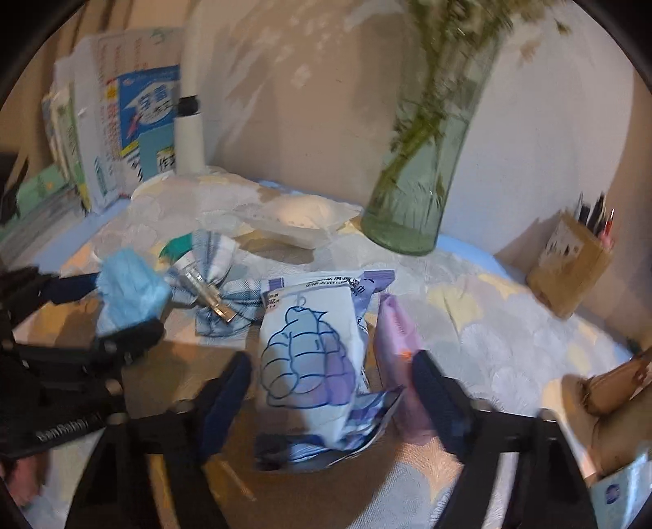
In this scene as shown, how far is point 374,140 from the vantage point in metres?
0.273

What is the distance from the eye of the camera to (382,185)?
25.5 cm

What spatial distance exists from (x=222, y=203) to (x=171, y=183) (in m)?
0.084

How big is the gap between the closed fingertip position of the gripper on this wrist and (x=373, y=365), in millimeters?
34

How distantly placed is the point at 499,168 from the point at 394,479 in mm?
340

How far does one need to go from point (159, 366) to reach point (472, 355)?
0.706 feet

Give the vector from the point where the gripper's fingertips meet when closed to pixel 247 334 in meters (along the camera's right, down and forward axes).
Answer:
(-0.053, -0.006, 0.023)

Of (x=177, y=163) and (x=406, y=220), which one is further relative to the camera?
(x=177, y=163)

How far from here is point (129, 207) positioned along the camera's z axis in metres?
0.218

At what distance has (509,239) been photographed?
0.950 feet

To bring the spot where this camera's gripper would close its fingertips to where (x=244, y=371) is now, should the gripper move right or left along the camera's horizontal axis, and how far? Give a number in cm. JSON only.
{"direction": "left", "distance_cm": 3.8}

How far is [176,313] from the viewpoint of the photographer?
6.02 inches

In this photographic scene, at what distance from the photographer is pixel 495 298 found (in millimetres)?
209

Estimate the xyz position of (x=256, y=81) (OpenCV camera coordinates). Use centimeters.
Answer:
(-10.1, -29.1, 25.5)

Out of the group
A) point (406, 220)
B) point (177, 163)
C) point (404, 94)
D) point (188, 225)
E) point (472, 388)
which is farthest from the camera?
point (177, 163)

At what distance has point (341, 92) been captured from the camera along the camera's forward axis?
24.3 centimetres

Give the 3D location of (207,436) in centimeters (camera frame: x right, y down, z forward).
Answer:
(-4.0, 4.9, 6.5)

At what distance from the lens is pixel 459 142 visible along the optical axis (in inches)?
7.83

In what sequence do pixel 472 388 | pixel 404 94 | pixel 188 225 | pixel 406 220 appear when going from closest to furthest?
1. pixel 472 388
2. pixel 404 94
3. pixel 188 225
4. pixel 406 220

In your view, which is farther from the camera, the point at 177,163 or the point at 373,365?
the point at 177,163

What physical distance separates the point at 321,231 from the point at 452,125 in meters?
0.173

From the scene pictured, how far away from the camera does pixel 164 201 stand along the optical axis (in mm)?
235

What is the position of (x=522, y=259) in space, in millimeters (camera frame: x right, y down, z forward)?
(294, -43, 294)

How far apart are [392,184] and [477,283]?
0.453 feet

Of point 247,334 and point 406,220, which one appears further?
point 406,220

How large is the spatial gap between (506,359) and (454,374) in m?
0.059

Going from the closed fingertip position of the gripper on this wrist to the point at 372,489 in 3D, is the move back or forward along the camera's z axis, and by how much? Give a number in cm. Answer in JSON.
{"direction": "back", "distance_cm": 3.5}
